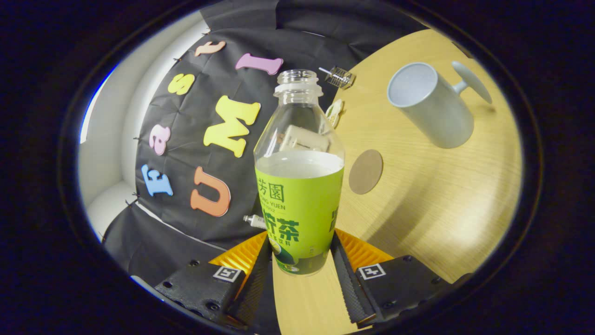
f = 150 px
Query: Compute the depth of the point at (320,239) in camera coordinates. Measure in mm. Answer in JSON.
Result: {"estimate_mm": 99}
Query: Which one is closer to the lens, the point at (261,265) or the point at (234,156), in this image? Answer in JSON.
Result: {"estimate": "point at (261,265)"}
Query: Estimate how far from the lens the bottle at (298,186) is. Measure in mm. Answer in JSON.
Result: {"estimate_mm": 79}
Query: What is the depth value of the point at (256,228)? Measure in mm. Answer in JSON.
Result: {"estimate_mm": 802}
